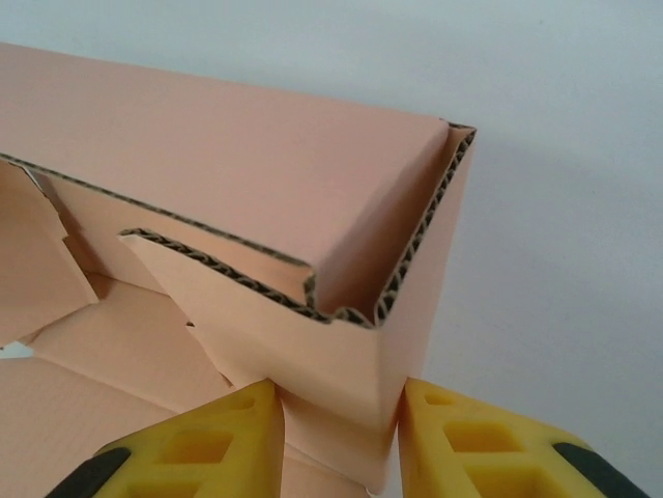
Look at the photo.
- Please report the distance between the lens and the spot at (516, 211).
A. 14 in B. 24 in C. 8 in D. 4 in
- C.
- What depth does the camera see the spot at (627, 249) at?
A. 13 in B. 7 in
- B.
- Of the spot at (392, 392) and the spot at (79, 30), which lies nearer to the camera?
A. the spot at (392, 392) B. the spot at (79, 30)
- A.
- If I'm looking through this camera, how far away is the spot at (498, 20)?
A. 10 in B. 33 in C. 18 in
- A.
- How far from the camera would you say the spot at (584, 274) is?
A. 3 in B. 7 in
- B.
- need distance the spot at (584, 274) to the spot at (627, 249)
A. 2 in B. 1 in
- B.
